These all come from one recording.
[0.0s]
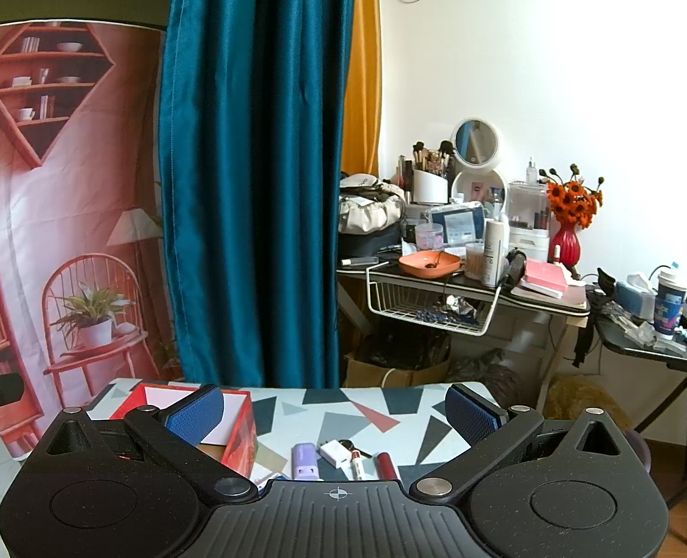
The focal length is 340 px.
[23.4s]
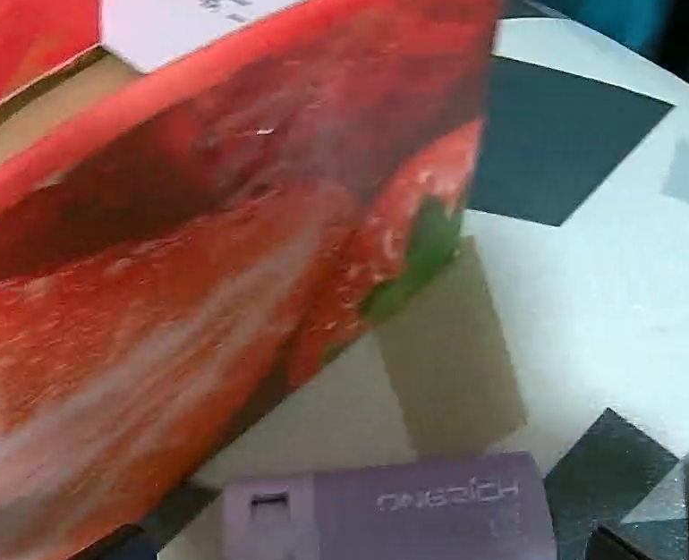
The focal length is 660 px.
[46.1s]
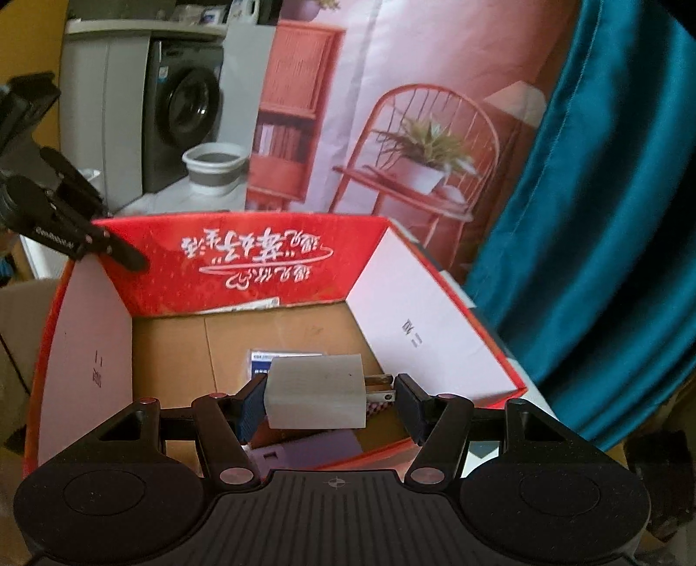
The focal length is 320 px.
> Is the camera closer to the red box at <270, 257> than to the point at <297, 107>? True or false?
true
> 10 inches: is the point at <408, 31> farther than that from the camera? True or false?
true
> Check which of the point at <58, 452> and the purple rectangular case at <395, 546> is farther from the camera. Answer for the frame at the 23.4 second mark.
the purple rectangular case at <395, 546>
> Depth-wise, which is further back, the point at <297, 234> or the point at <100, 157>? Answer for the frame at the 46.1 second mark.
the point at <100, 157>
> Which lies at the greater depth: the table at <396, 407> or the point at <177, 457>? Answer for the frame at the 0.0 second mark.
the table at <396, 407>
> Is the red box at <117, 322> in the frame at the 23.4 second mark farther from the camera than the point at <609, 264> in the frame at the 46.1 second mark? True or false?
false
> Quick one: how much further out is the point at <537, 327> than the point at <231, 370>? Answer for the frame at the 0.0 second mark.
around 15.6 inches
